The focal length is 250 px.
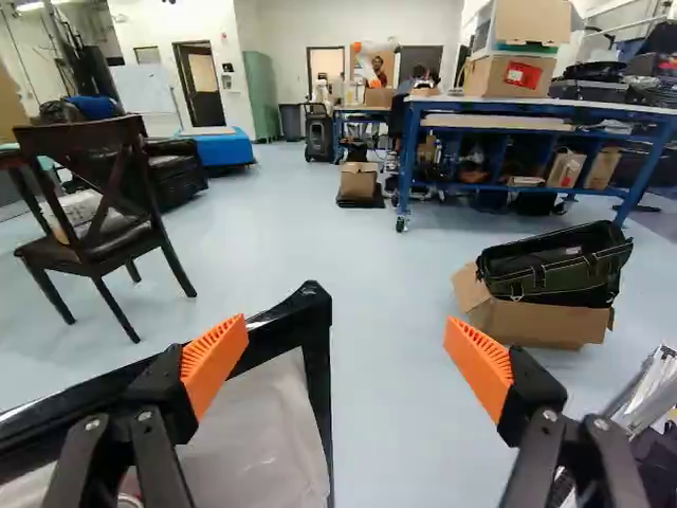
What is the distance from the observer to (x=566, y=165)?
1937 mm

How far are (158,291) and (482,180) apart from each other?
2.522 meters

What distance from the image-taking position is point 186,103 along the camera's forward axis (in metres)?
5.384

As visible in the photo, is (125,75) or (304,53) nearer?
(125,75)

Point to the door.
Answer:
(316, 370)

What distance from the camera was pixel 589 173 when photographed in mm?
1975

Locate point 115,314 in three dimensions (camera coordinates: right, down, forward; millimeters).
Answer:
(-1018, 216, 1083)

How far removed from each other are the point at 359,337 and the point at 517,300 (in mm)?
703

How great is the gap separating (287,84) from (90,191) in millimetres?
6035

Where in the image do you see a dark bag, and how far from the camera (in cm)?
[555, 271], 95.5 cm

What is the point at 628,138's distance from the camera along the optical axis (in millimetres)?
1754

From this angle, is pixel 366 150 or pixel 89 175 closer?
pixel 89 175

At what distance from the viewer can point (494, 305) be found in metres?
1.052

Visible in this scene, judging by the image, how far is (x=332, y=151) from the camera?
4.505 meters

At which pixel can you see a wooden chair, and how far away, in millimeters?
(101, 217), 970 millimeters

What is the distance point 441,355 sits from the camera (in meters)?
1.143

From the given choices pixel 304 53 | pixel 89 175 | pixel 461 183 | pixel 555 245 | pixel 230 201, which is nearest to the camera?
pixel 89 175

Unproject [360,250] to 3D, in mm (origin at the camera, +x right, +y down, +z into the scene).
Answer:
(83, -113, 1935)

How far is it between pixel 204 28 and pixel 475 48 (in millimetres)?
5609

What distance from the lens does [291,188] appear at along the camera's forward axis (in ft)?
10.386
